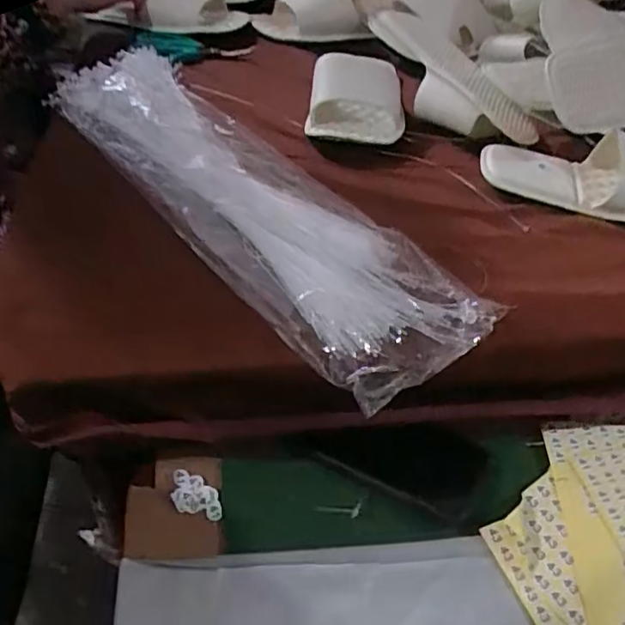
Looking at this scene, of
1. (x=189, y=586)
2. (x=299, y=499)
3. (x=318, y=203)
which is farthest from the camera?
(x=318, y=203)

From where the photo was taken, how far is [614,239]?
20.04 inches

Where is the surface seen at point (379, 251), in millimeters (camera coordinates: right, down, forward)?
(51, -46, 447)

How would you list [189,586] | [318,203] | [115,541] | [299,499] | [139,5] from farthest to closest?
[139,5] → [115,541] → [318,203] → [299,499] → [189,586]

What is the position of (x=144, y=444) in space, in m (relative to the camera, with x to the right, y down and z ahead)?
(-0.125, 0.098, 0.441)

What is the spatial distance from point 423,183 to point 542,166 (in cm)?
11.5

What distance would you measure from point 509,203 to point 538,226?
0.04m

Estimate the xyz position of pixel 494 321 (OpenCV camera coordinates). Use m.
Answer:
(0.122, 0.006, 0.398)

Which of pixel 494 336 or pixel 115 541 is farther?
pixel 115 541

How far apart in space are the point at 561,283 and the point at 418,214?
0.14 meters

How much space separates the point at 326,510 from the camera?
42.7 centimetres

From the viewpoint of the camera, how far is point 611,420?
1.618ft

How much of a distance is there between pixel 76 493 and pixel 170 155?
0.77 metres

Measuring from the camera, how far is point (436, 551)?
1.353ft

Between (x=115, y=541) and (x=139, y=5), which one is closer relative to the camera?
(x=115, y=541)

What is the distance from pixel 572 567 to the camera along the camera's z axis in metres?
0.41

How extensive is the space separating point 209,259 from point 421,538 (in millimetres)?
254

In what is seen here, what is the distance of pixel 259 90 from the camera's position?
0.69 metres

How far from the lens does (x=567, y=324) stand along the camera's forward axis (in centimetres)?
43.9

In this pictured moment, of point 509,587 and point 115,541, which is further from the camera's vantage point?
point 115,541

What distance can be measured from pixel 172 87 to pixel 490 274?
38.9cm

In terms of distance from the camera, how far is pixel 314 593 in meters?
0.39

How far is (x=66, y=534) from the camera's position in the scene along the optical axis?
1063 mm
